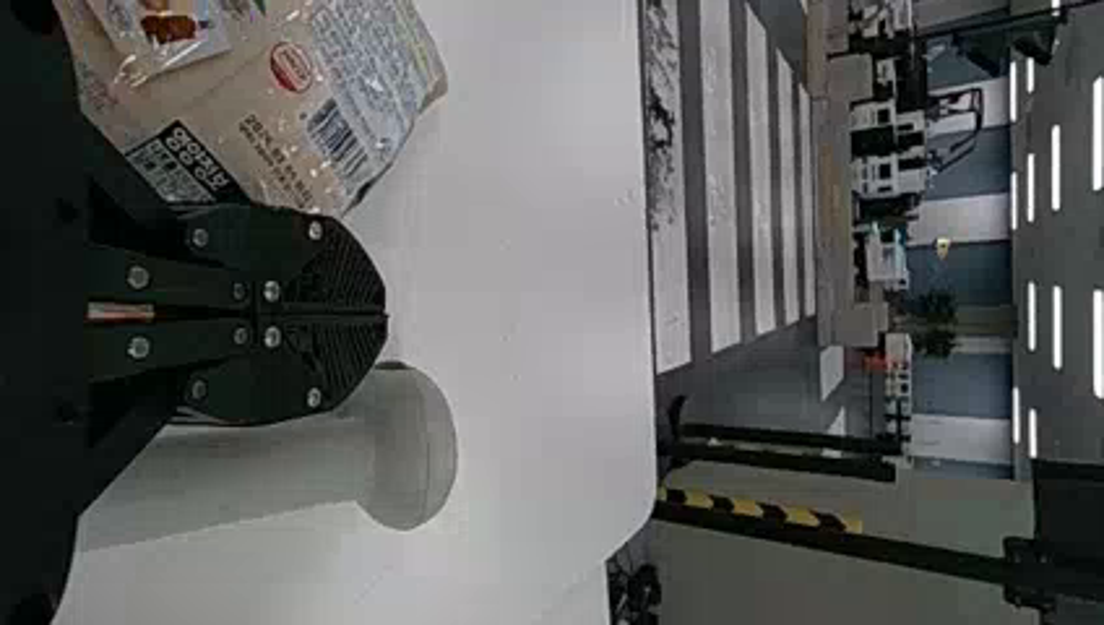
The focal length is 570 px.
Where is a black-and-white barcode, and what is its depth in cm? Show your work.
Position in the image: (331, 134)
Edge pixels: (318, 112), (361, 181)
Size in the image = sqrt((361 - 318)^2 + (181 - 112)^2) = 81 px
Actual size: about 2.9 cm
Depth = focal length * actual size / size in the image = 570 * 2.9 / 81 = 20.4 cm
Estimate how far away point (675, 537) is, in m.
2.309
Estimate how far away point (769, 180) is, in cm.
421.0
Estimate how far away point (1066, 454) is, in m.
7.910
